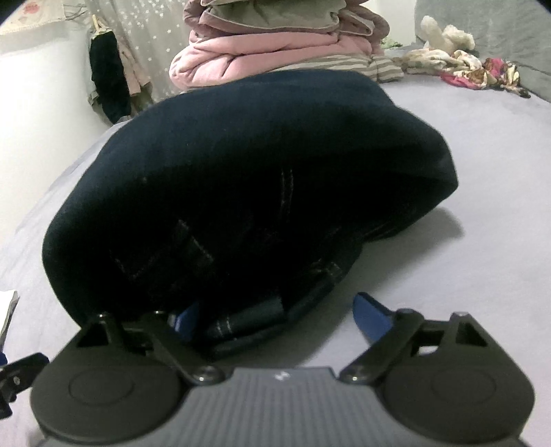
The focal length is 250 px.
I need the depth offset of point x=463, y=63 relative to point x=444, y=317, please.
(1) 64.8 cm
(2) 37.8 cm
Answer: (2)
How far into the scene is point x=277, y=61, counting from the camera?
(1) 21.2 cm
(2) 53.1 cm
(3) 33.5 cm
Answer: (2)
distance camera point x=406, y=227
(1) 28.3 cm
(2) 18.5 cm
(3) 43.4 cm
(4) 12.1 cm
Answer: (2)
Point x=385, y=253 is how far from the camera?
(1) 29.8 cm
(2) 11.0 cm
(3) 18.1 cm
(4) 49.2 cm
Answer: (3)
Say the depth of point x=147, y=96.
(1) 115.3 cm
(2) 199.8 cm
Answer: (2)
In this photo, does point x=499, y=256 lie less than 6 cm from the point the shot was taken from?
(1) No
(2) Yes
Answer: (1)
